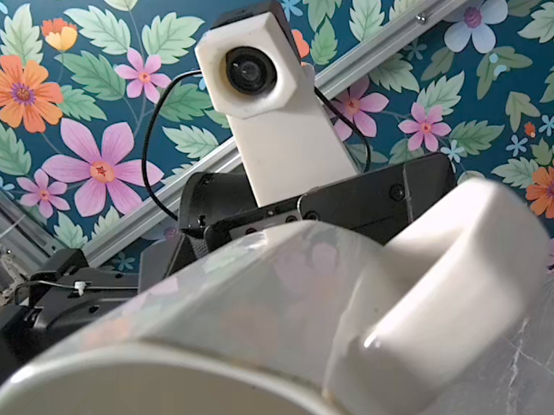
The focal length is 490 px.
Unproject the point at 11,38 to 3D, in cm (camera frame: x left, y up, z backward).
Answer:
(30.9, 19.4, -72.3)

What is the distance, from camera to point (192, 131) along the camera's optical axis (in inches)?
28.30

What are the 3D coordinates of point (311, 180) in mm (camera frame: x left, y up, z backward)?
(-18, 12, -236)

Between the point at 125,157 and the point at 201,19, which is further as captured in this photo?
the point at 125,157

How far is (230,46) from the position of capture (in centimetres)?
20.4

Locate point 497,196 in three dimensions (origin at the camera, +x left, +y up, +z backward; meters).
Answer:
(-0.041, 0.002, -0.084)

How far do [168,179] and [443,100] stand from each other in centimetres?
39.9

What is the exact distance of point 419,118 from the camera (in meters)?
0.64

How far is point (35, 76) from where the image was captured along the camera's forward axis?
2.419ft

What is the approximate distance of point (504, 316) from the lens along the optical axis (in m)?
0.07

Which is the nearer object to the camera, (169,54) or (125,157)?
(169,54)

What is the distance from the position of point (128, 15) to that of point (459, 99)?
42.7 cm

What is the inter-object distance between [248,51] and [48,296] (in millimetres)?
269

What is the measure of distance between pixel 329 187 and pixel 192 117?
1.688 ft

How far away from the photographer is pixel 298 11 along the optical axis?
624mm

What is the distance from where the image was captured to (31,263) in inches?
32.48

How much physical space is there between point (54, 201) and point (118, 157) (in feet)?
0.40

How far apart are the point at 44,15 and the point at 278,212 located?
0.58 metres

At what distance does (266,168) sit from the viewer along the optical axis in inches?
9.25

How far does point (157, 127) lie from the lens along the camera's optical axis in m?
0.73
